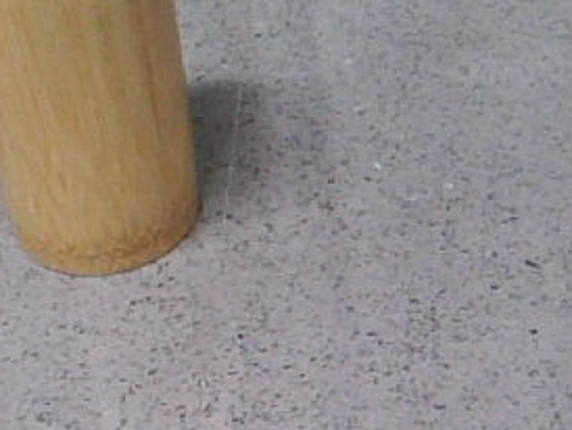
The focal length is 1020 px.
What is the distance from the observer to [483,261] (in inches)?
15.69

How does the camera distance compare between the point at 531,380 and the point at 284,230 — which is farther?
the point at 284,230

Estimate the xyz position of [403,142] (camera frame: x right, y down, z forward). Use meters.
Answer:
(0.052, -0.031, 0.450)

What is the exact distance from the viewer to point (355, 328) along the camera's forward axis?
37.7 cm

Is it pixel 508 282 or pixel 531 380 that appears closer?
pixel 531 380

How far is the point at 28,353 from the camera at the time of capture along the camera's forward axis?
0.375 meters

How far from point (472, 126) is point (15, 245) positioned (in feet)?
0.667

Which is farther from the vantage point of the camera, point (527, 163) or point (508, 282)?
point (527, 163)

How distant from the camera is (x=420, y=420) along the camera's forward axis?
0.348 m

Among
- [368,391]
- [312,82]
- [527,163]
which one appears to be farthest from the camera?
[312,82]

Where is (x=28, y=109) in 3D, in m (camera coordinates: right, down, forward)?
(-0.084, -0.034, 0.337)

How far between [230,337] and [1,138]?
0.353ft

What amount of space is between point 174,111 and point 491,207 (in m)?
0.138

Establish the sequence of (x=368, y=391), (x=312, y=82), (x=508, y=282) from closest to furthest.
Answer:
1. (x=368, y=391)
2. (x=508, y=282)
3. (x=312, y=82)

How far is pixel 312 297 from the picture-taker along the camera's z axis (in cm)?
38.9

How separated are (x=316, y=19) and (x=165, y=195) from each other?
0.169 meters

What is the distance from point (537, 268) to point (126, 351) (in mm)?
161

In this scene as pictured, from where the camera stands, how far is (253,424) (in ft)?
1.147

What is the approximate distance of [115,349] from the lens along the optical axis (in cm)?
37.5

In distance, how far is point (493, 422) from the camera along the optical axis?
347mm

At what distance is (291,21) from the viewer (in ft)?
1.697

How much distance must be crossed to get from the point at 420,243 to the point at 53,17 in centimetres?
17.1

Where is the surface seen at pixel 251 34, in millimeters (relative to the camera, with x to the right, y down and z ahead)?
(-17, -89, 511)
